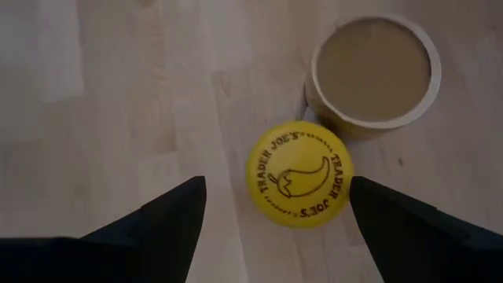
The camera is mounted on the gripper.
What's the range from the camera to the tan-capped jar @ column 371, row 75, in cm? About 12cm from the camera.
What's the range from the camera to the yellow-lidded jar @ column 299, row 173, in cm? About 11cm from the camera.
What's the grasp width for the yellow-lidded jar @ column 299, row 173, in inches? Around 2in across.
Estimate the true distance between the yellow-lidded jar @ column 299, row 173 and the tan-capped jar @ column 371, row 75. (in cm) Roughly 6cm.
